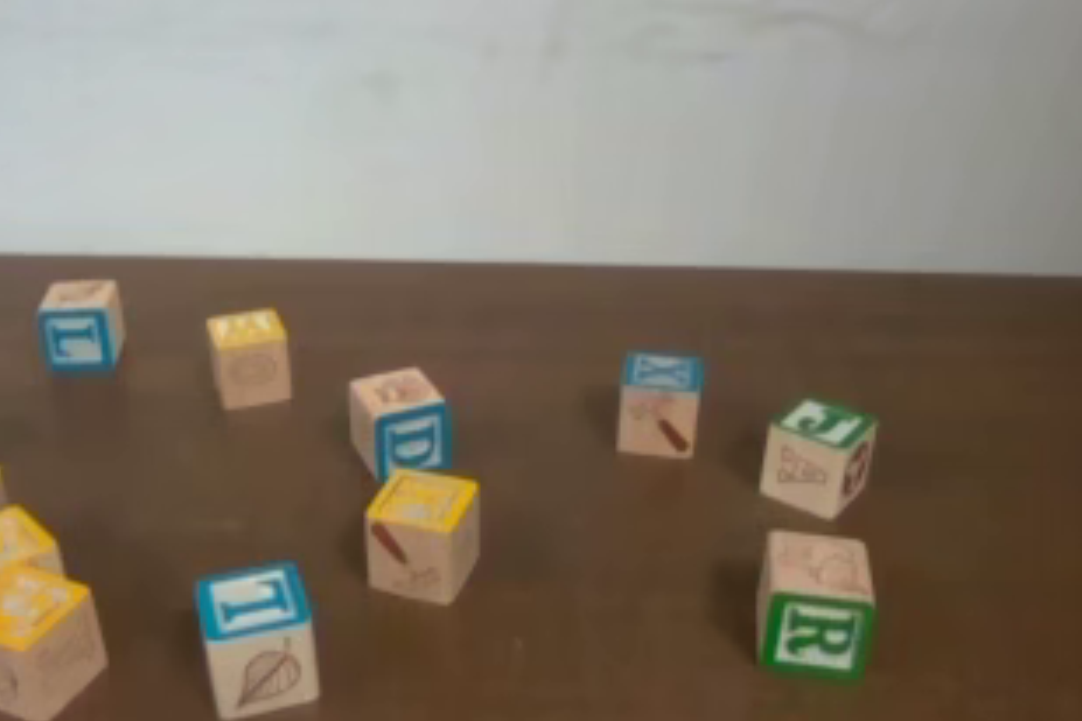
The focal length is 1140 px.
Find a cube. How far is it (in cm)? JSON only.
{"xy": [257, 631], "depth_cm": 32.4}
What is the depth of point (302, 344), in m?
0.549
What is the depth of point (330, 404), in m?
0.497
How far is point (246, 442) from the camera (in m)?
0.471
